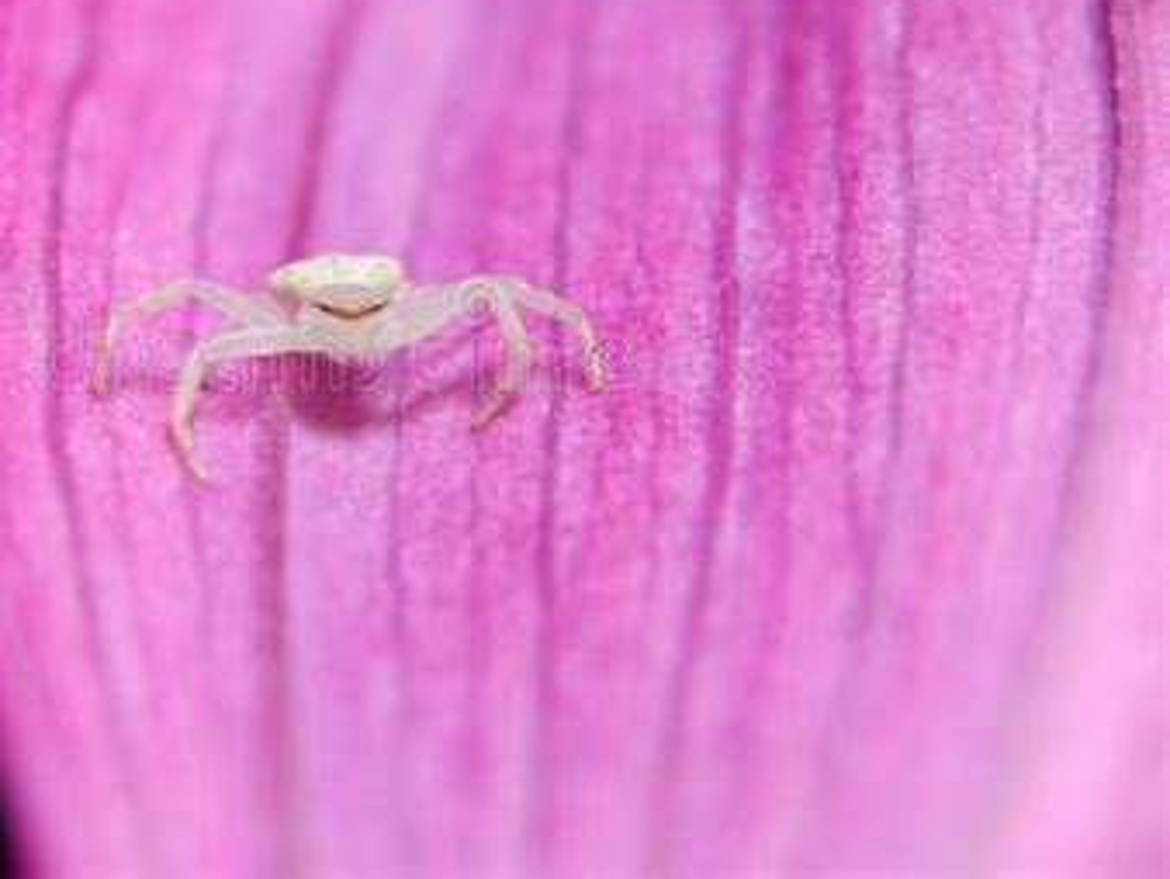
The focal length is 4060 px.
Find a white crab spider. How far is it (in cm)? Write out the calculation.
Position in the image: (340, 323)
Endpoints: (102, 340), (579, 309)
Apparent size = √((579 − 102)² + (340 − 309)²) = 478 px
True size ≈ 1.4 cm
Depth = focal length × true size / apparent size = 4060 × 1.4 / 478 = 11.9 cm
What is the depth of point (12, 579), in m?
0.108
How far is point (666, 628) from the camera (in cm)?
10.7
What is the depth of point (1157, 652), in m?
0.104
